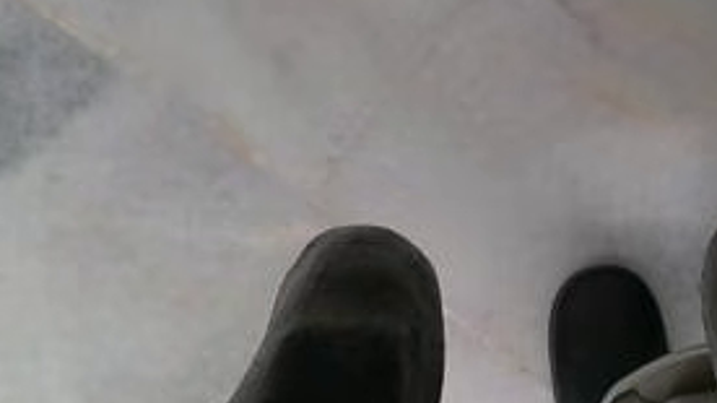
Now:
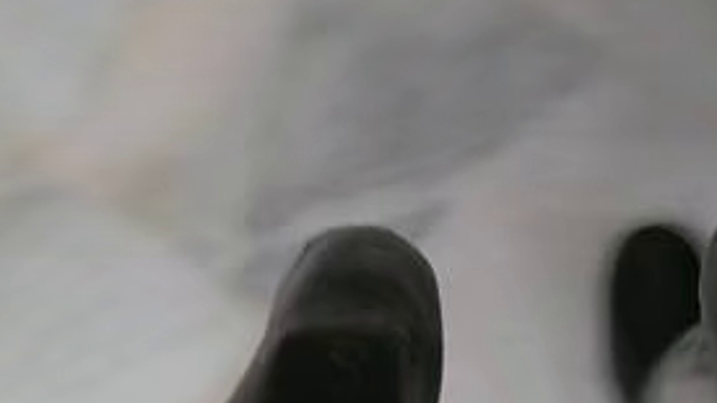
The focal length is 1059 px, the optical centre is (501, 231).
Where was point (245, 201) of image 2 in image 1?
out of view
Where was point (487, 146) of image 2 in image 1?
[5, 162]
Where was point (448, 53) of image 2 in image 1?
out of view
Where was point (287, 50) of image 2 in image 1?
out of view
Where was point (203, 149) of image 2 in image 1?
out of view
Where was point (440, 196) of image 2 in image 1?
out of view
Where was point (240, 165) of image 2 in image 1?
out of view
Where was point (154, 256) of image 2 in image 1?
out of view
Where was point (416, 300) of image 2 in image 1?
on the gripper
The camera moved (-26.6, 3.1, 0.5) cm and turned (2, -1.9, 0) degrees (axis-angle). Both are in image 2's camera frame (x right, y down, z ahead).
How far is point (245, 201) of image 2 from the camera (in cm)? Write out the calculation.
Same point in image 1: out of view, so can't triangulate
Depth by eye: about 64.1 cm
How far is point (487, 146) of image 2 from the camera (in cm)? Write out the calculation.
Same point in image 1: (5, 162)
Lens distortion: small
Corrected for the turn = (5, 162) rotated by (-2, 1.9, 0) degrees = (48, 200)
Parallax in x = 48 - 487 = -439 px
Pixels from centre = 48 - 501 = -453 px
Depth = (focal length * move right - pixels from centre * move ahead) / parallax = (1059 * (-26.6) - (-453) * 0.5) / (-439) = (-28169.4 - (-226.5)) / (-439) = -27942.9 / (-439) = 63.7 cm
